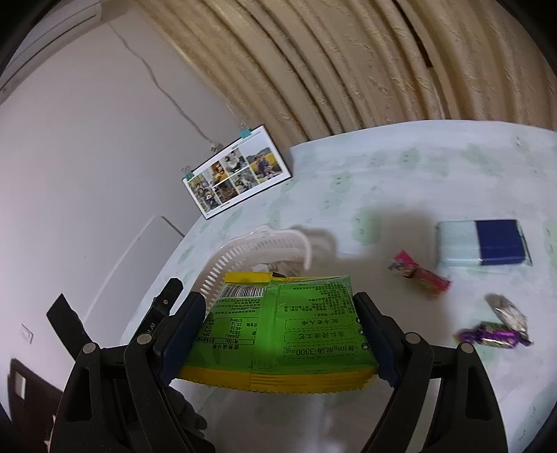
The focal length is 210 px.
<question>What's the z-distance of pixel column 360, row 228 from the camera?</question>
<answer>276 millimetres</answer>
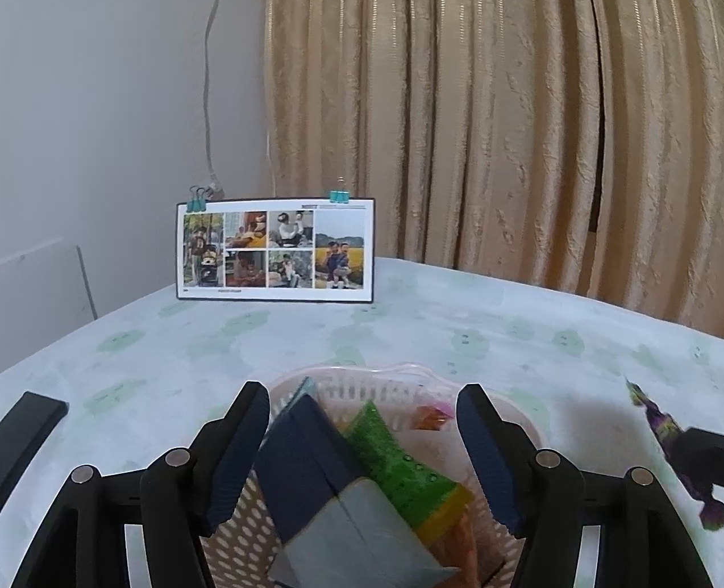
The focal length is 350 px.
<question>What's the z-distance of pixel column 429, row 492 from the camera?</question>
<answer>120 millimetres</answer>
